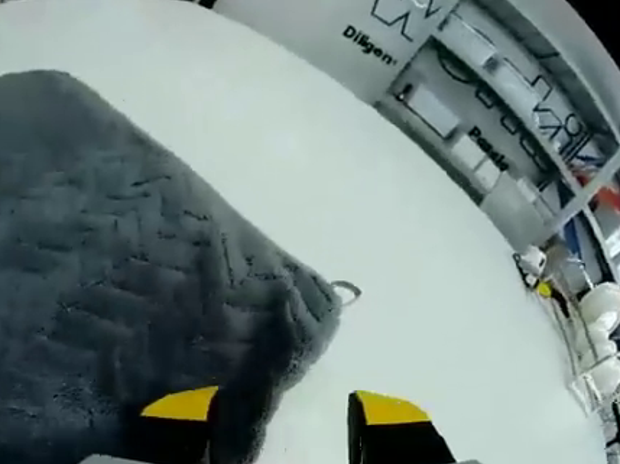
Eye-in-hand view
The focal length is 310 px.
**Question:** Of pixel 442,299 and pixel 227,168, which lies nearer to the camera?
**Answer:** pixel 227,168

**Question:** What's the length of the vector from pixel 227,168 to pixel 442,299?
**Answer:** 0.259 m

**Question:** closer one? pixel 415,153 / pixel 373,175
**Answer:** pixel 373,175

**Question:** Estimate how far from the lens pixel 268,101 is.
**Answer:** 0.405 m

**Question:** camera to pixel 77,62 distance pls
**Answer:** 0.230 m

**Question:** how far away is pixel 268,101 from pixel 373,175
**Answer:** 0.183 m

**Question:** Compute the depth of pixel 375,208 in camera coordinates.
**Answer:** 0.354 m

